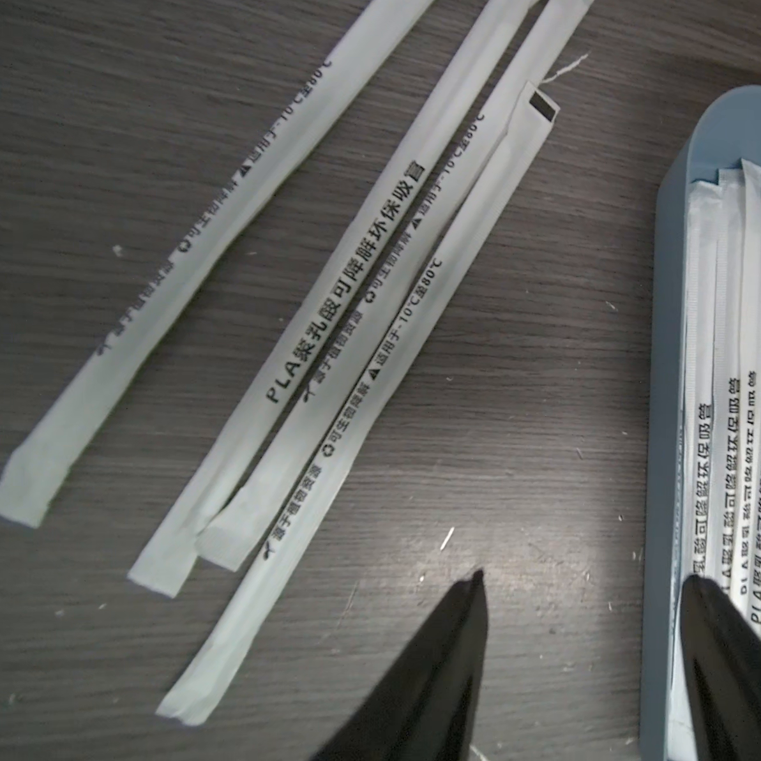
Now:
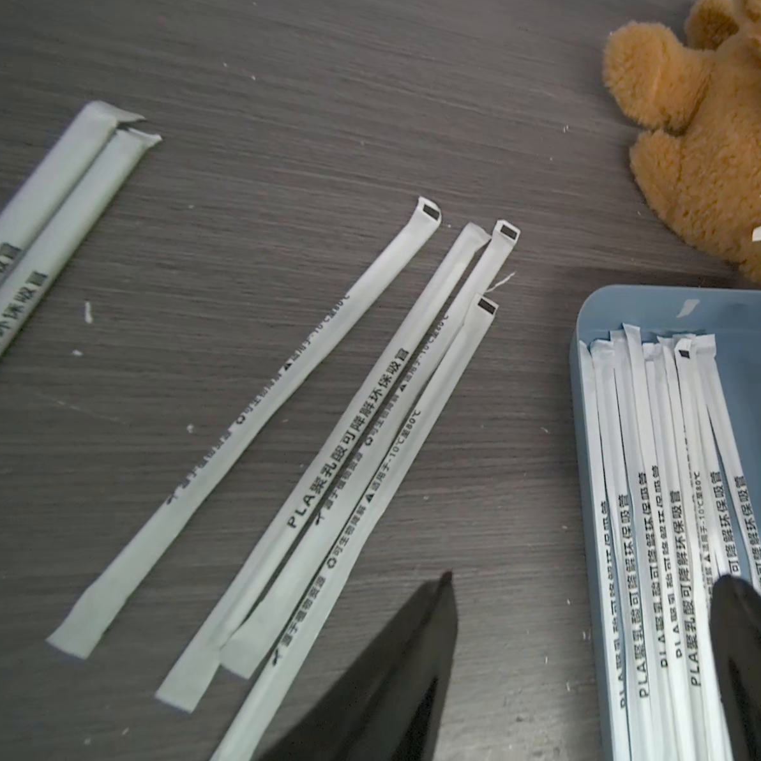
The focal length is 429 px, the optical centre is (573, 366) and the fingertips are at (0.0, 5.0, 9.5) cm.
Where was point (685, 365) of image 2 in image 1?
out of view
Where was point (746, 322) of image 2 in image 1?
out of view
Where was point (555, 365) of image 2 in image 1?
[634, 213]
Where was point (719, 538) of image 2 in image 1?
out of view
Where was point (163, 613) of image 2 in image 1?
[122, 485]
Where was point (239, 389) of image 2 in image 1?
[178, 198]
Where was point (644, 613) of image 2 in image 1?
[710, 544]
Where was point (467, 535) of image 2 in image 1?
[501, 431]
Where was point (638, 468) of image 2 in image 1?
[731, 371]
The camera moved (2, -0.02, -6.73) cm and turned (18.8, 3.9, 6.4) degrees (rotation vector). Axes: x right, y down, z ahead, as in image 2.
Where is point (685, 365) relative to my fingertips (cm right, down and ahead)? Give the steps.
In image 1: out of view, so can't triangulate
Depth: about 26.6 cm
Right of the camera = (x - centre x) * depth / focal length = (685 - 573) * 26.6 / 429 = 6.9 cm
Down from the camera = (y - centre y) * depth / focal length = (365 - 366) * 26.6 / 429 = -0.1 cm
From the fingertips = (right, down, depth) - fingertips = (6.9, -0.1, 26.6) - (0.0, 5.0, 9.5) = (6.9, -5.1, 17.1) cm
Is that point where the fingertips would close? no
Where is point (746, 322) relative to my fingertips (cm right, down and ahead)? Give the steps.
In image 1: out of view, so can't triangulate
Depth: about 28.6 cm
Right of the camera: about 11.5 cm
Down from the camera: about -2.7 cm
From the fingertips = (right, down, depth) - fingertips = (11.5, -2.7, 28.6) - (0.0, 5.0, 9.5) = (11.5, -7.7, 19.1) cm
Is that point where the fingertips would close? no
